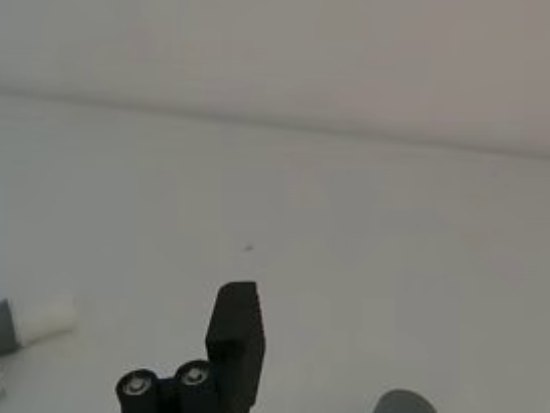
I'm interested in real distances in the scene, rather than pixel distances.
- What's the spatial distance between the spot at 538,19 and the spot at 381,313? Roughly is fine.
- 10 in
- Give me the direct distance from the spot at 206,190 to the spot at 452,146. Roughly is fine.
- 8 in
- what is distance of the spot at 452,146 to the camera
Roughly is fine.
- 24 in
